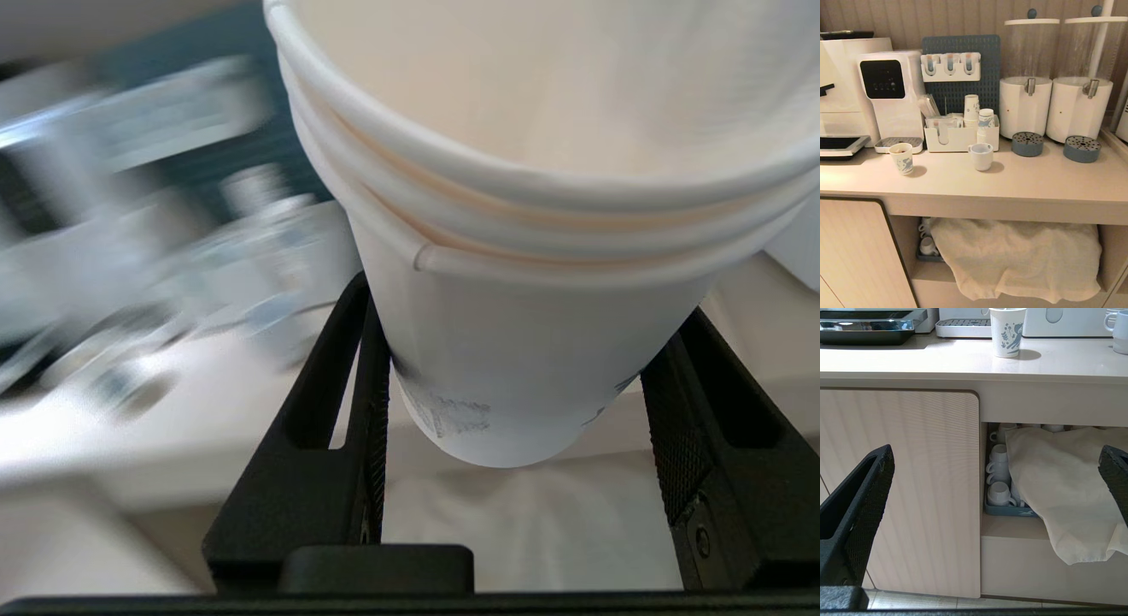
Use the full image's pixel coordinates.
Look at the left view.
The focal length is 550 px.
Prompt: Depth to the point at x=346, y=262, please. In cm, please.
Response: 83.1

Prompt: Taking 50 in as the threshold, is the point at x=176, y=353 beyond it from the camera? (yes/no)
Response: no

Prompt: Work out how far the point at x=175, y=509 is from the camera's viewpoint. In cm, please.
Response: 92.1

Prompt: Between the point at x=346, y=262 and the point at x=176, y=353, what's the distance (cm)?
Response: 30.1

